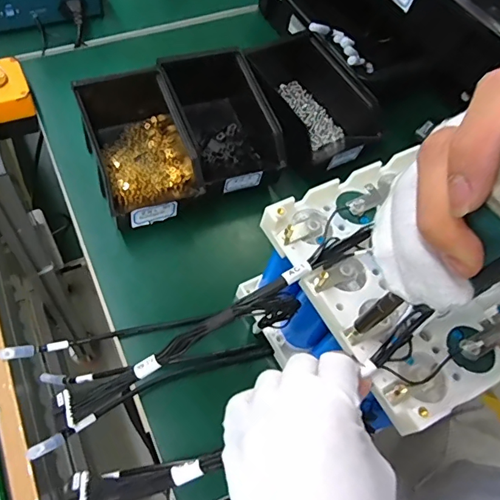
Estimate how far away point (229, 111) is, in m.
0.511
